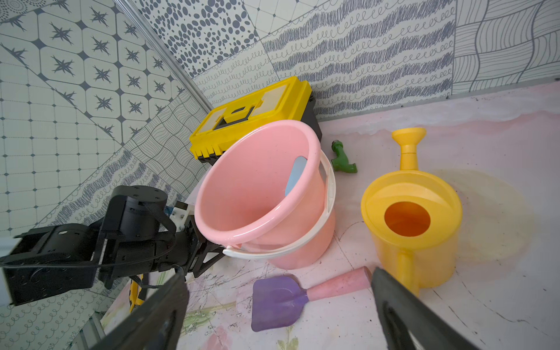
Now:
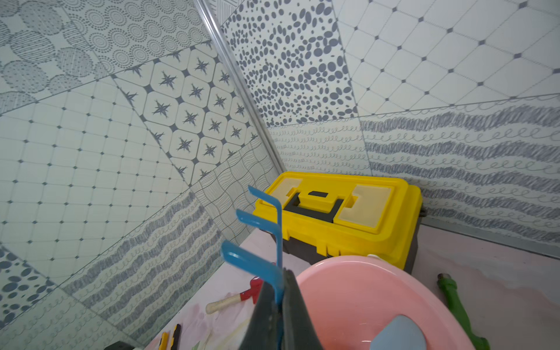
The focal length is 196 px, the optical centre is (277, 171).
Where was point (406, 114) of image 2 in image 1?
[290, 25]
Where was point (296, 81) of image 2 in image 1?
[201, 18]
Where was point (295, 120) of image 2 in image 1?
[214, 61]
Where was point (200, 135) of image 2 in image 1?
[119, 92]
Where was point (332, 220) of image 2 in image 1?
[247, 119]
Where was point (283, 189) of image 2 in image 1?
[212, 119]
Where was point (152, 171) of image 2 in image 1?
[73, 133]
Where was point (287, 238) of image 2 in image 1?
[219, 152]
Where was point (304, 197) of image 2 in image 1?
[228, 116]
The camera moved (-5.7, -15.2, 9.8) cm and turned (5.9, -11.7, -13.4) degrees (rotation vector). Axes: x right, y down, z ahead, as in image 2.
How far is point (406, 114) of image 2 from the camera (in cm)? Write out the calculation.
In image 1: (290, 25)
Lens distortion: small, but non-square pixels can throw off triangulation
Estimated depth ≈ 39.8 cm
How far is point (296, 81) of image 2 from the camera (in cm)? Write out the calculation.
In image 1: (201, 18)
Lens distortion: small, but non-square pixels can throw off triangulation
Estimated depth ≈ 54.5 cm
